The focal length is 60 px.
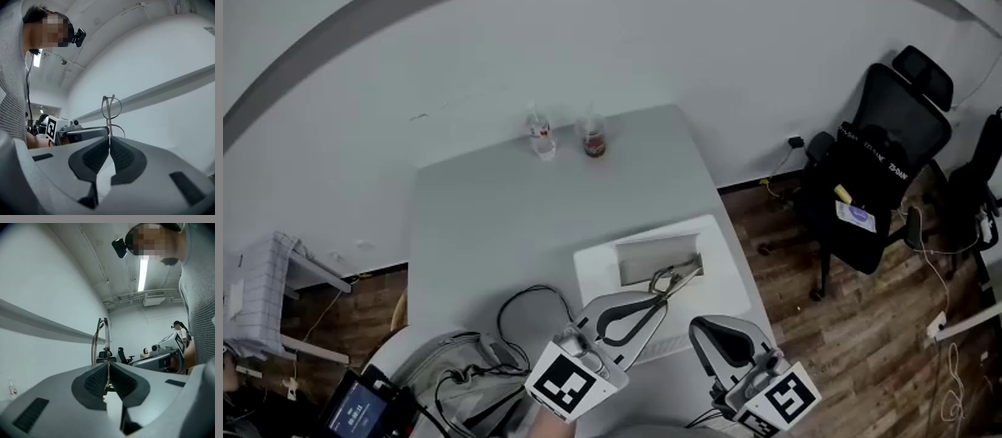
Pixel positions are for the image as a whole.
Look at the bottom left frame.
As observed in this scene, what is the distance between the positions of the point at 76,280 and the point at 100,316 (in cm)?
118.0

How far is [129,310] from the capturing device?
10.018ft

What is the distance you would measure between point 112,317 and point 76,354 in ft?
8.851

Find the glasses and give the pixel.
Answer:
(107, 336)

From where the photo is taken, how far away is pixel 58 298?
604 millimetres

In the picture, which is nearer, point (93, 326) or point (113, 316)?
point (93, 326)

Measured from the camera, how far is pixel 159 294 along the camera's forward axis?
1.953 m

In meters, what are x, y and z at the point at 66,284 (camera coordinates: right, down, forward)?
(-0.619, -0.697, 0.733)

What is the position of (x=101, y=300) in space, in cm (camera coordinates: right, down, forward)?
(-26.8, -122.5, 246.6)

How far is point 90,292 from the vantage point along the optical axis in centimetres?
153.5

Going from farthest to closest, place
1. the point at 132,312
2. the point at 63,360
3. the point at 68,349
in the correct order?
the point at 132,312
the point at 68,349
the point at 63,360

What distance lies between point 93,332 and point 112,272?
1.983 m

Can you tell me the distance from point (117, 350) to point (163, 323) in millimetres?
2487

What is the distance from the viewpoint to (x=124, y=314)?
122.53 inches

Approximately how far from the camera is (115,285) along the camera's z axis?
2127mm

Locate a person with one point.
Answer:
(181, 333)

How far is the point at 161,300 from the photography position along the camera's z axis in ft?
7.079

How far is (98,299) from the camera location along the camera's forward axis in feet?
6.906

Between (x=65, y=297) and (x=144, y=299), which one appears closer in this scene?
(x=65, y=297)
